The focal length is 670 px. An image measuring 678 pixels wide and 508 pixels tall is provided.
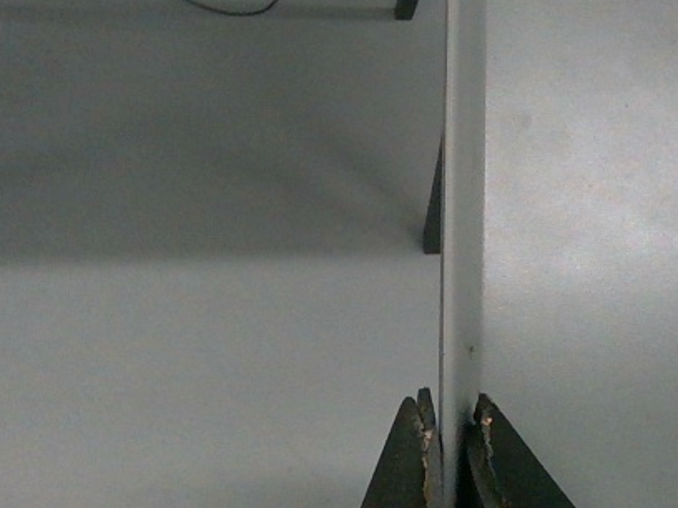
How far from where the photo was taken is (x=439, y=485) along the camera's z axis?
0.247ft

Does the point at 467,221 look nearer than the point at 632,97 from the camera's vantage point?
Yes

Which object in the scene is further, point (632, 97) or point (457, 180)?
point (632, 97)

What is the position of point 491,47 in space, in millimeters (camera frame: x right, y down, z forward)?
(28, -38, 121)

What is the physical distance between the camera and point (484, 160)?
4.31 inches

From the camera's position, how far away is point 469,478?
0.08m

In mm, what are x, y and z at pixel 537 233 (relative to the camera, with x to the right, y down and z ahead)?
(33, -3, 110)

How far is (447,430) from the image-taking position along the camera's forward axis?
0.287ft

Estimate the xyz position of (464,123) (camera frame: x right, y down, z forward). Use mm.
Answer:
(19, -19, 99)

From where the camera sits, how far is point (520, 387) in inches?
3.87

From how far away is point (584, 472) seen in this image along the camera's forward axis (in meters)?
0.10

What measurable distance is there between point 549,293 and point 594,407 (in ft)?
0.06

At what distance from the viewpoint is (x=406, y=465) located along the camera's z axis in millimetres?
79

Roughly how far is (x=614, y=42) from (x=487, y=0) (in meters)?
0.03

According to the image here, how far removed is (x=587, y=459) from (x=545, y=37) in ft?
0.25

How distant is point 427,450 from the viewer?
0.08 m

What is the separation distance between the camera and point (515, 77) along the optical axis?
0.396 feet

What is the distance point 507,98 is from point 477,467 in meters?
0.07

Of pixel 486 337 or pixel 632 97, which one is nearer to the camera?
pixel 486 337
